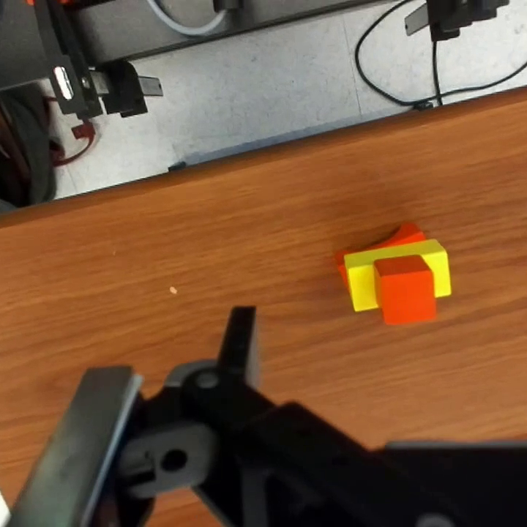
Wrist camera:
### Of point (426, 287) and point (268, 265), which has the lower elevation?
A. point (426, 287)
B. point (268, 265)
B.

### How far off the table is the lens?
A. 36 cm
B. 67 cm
A.

